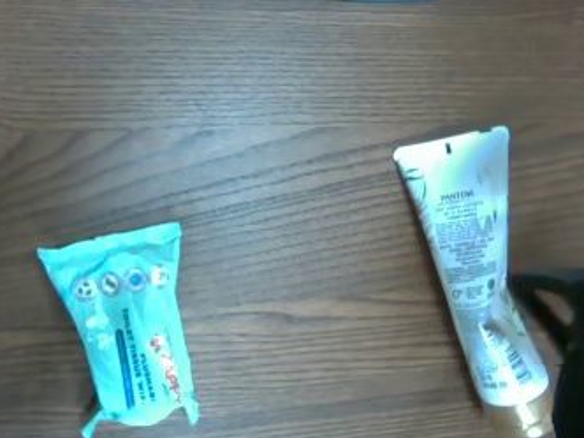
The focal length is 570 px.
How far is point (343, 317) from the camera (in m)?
0.40
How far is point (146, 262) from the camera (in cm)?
35.4
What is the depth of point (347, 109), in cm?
40.8
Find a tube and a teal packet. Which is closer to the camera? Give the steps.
Tube: pixel (452, 167), depth ≈ 41.5 cm
Teal packet: pixel (113, 271), depth ≈ 35.0 cm
Compare the depths: 35.0 < 41.5
Closer: teal packet
